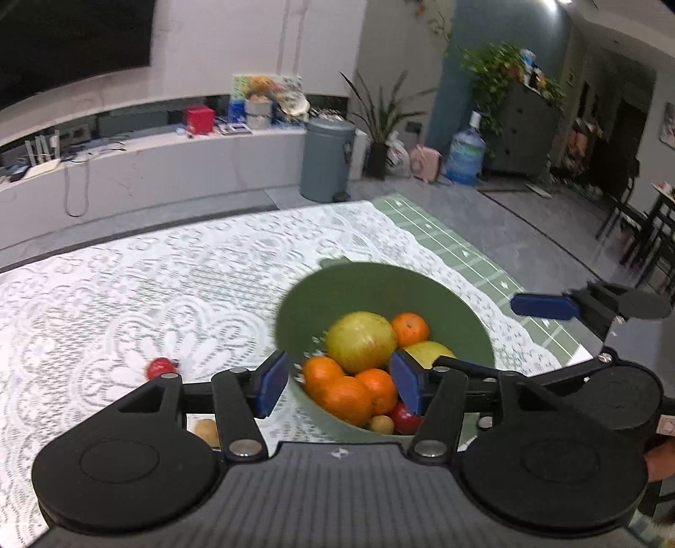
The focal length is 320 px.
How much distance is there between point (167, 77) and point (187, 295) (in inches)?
57.63

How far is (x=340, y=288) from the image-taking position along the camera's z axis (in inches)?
12.78

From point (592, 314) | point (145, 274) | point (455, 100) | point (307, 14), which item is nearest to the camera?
point (592, 314)

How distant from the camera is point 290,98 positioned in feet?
4.944

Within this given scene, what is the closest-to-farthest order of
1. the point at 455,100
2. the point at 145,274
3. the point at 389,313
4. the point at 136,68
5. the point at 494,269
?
the point at 389,313 < the point at 145,274 < the point at 494,269 < the point at 136,68 < the point at 455,100

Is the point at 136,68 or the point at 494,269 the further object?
the point at 136,68

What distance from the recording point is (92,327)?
0.292 m

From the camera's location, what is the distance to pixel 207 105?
139.9cm

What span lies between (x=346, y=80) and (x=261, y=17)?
65.9cm

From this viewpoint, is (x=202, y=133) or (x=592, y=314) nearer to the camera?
(x=592, y=314)

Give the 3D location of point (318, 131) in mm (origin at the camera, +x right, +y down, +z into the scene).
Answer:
(-97, -701, 1354)

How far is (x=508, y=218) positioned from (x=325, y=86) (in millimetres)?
1445

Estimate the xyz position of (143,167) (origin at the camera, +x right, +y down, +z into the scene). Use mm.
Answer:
(-899, -524, 1173)

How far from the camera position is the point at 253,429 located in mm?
68

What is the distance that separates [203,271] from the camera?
40.2 cm

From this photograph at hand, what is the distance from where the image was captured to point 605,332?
13.0 centimetres

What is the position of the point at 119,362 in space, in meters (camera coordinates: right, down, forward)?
(-0.234, 0.086, 0.268)

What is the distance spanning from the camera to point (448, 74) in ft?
6.251

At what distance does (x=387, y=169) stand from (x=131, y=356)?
1970mm

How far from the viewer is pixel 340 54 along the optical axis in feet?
4.980

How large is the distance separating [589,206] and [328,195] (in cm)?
353.9

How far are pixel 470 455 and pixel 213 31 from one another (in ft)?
5.862
